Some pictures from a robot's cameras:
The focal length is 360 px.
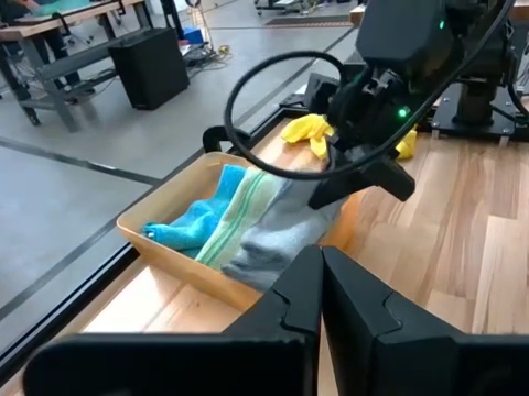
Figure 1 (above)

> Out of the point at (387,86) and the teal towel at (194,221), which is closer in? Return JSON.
{"result": "point at (387,86)"}
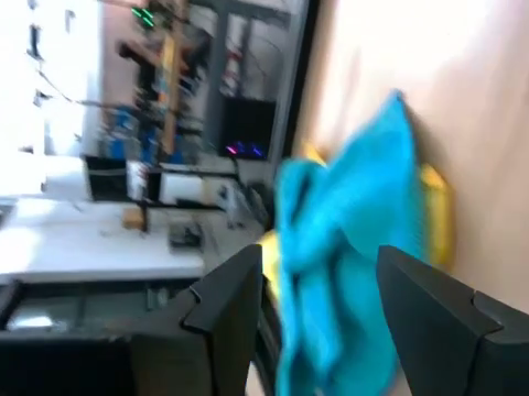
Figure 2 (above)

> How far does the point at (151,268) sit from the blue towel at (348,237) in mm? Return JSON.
{"result_mm": 4211}
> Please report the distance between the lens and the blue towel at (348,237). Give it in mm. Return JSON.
{"result_mm": 211}
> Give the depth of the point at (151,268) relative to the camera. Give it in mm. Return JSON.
{"result_mm": 4134}
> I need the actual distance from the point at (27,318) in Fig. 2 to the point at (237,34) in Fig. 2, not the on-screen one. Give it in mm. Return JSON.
{"result_mm": 3483}
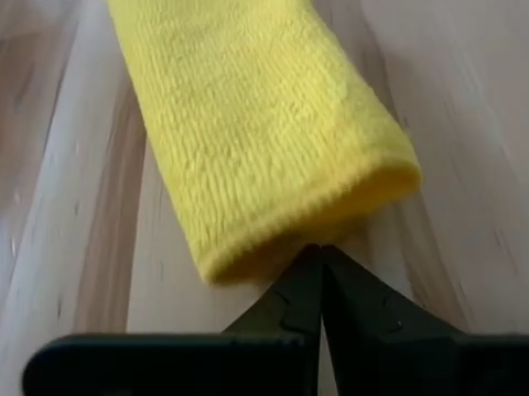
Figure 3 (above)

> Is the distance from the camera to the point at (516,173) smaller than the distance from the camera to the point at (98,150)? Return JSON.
{"result": true}
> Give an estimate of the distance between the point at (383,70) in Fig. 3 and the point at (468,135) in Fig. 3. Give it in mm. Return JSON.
{"result_mm": 40}
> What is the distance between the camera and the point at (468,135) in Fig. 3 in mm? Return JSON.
{"result_mm": 111}
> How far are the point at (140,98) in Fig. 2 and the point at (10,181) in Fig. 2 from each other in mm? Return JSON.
{"result_mm": 2217}
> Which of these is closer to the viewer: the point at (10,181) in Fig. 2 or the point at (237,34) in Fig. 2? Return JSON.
{"result": "point at (237,34) in Fig. 2"}
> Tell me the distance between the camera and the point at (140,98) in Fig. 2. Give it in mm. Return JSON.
{"result_mm": 3347}
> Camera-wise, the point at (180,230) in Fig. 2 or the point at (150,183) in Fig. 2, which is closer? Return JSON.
{"result": "point at (150,183) in Fig. 2"}
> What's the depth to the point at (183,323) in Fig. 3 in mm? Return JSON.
{"result_mm": 104}
